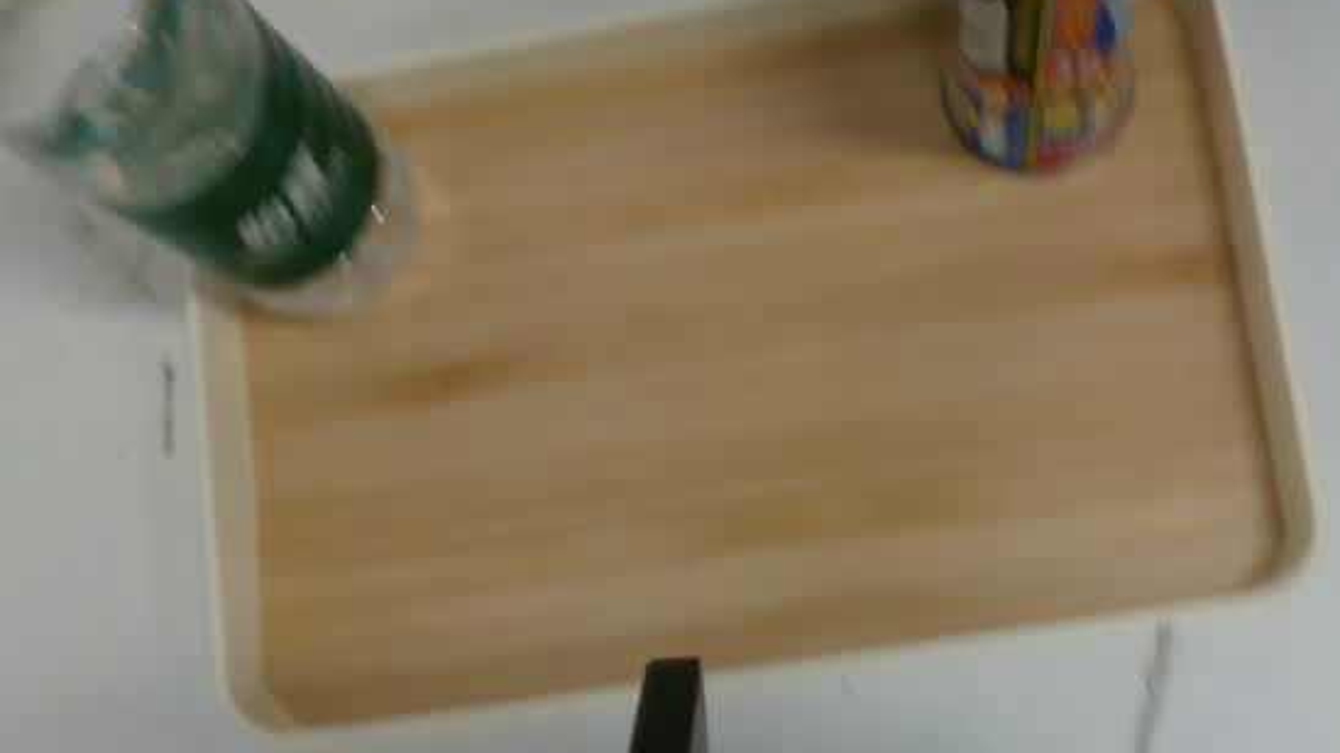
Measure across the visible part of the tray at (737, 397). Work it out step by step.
Physical size: about 30.3 cm
Opposite edges: (206, 406), (1263, 252)
Apparent size = sqrt((1263 - 206)^2 + (406 - 252)^2) = 1068 px
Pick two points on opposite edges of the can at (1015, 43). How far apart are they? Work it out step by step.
Physical size: about 4.0 cm
Opposite edges: (960, 36), (1118, 57)
Apparent size = sqrt((1118 - 960)^2 + (57 - 36)^2) = 159 px
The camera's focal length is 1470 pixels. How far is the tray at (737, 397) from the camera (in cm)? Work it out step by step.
Distance = focal length * physical size / apparent size = 1470 * 30.3 / 1068 = 41.7 cm
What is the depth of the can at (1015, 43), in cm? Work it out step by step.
Distance = focal length * physical size / apparent size = 1470 * 4.0 / 159 = 37.0 cm
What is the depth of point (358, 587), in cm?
42.8
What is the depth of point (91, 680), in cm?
43.5
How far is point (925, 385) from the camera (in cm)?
41.4
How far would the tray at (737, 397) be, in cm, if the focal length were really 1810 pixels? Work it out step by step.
Distance = focal length * physical size / apparent size = 1810 * 30.3 / 1068 = 51.4 cm
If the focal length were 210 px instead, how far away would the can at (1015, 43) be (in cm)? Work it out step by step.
Distance = focal length * physical size / apparent size = 210 * 4.0 / 159 = 5.3 cm
